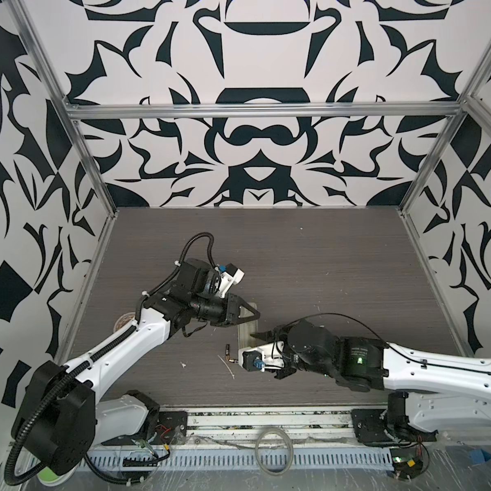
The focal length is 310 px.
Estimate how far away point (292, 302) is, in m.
0.973
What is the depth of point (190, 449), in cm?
72.5
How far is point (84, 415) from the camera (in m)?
0.418
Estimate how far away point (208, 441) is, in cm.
73.7
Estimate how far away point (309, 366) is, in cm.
57.9
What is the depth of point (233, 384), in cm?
82.7
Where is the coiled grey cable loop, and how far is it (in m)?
(275, 430), 0.710 m
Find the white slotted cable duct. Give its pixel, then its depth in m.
(166, 459), 0.711 m
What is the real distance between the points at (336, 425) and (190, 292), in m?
0.508
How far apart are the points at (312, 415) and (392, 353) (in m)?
0.381
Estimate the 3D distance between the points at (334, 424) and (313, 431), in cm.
5.8
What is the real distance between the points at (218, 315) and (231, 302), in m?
0.041
